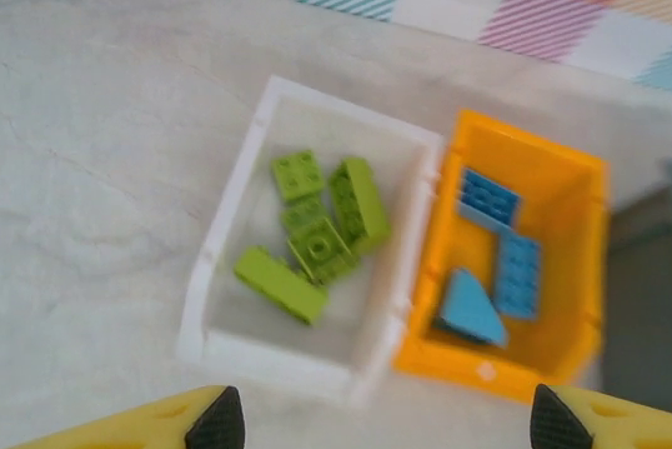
### hey, in this photo is the white tray seen at 280,357 on the left or right side of the orange bin seen at 491,369?
Left.

### If the gripper fingers can only open to 8in, is the white tray seen at 280,357 too wide to fit between them?
No.

